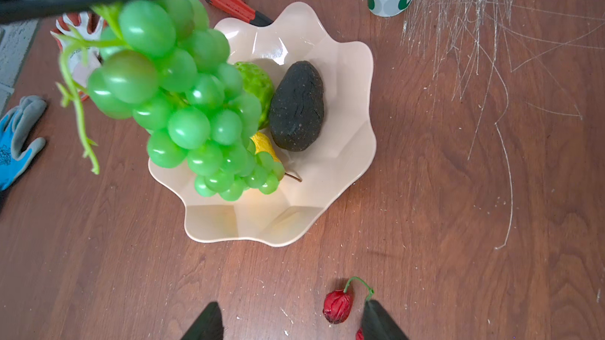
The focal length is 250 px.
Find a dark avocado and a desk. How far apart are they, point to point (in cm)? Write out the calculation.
Dark avocado: at (297, 107), depth ≈ 24.9 cm
Desk: at (451, 205), depth ≈ 24.6 cm
Difference across the image ≈ 17.8 cm
Depth difference = 24.9 − 24.6 = 0.3 cm
Distance = √(difference across the image² + depth difference²) = √(17.8² + 0.3²) = 17.8 cm
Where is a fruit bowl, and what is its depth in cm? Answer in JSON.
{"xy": [277, 221], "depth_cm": 25.6}
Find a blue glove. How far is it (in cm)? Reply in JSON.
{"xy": [7, 151], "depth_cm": 46.3}
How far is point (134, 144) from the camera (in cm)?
39.3
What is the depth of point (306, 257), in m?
0.275
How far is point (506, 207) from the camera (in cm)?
23.3
